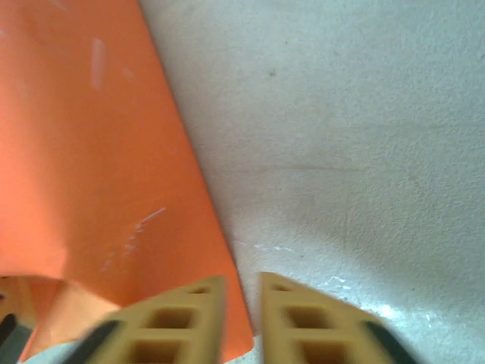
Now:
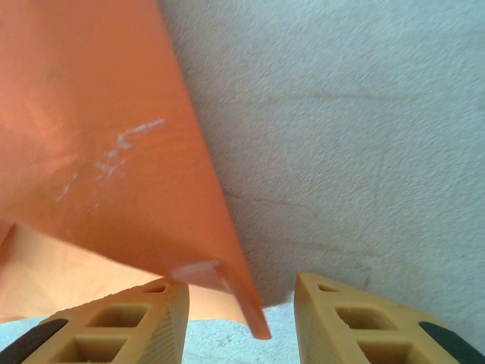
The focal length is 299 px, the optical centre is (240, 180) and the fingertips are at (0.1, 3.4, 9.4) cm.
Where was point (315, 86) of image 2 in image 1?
[293, 160]
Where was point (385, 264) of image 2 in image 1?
[357, 295]
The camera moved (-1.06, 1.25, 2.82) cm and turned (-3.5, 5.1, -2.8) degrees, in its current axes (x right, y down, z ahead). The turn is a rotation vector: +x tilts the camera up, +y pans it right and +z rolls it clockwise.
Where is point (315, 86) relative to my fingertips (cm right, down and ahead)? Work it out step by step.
Same point in image 1: (293, 160)
Lens distortion: small
With the camera's turn undone = (293, 160) rotated by (3.5, -5.1, 2.8) degrees = (267, 144)
Parallax in y = 144 − 86 = 58 px
Pixels from centre = 144 − 180 = -36 px
Depth = (focal length × move down − pixels from centre × move ahead) / parallax = (299 × 1.25 − (-36) × 2.82) / 58 = (373.75 − (-101.52)) / 58 = 475.27 / 58 = 8.2 cm
Right of the camera = (x − centre x) × depth / focal length = (315 − 240) × 8.2 / 299 = 2.1 cm
Down from the camera = (y − centre y) × depth / focal length = (86 − 180) × 8.2 / 299 = -2.6 cm
From the fingertips = (right, down, depth) − fingertips = (2.1, -2.6, 8.2) − (0.1, 3.4, 9.4) = (2.0, -6.0, -1.2) cm
Between the fingers? no
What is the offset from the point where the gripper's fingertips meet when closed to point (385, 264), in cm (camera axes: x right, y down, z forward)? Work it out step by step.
Same point in image 1: (357, 295)
Lens distortion: small
With the camera's turn undone = (357, 295) rotated by (3.5, -5.1, 2.8) degrees = (320, 276)
Parallax in x = 320 − 385 = -65 px
Pixels from centre = 320 − 240 = 80 px
Depth = (focal length × move right − pixels from centre × move ahead) / parallax = (299 × (-1.06) − 80 × 2.82) / (-65) = (-316.94 − 225.6) / (-65) = -542.54 / (-65) = 8.3 cm
Right of the camera = (x − centre x) × depth / focal length = (385 − 240) × 8.3 / 299 = 4.0 cm
Down from the camera = (y − centre y) × depth / focal length = (264 − 180) × 8.3 / 299 = 2.3 cm
From the fingertips = (right, down, depth) − fingertips = (4.0, 2.3, 8.3) − (0.1, 3.4, 9.4) = (3.9, -1.1, -1.1) cm
Between the fingers? maybe
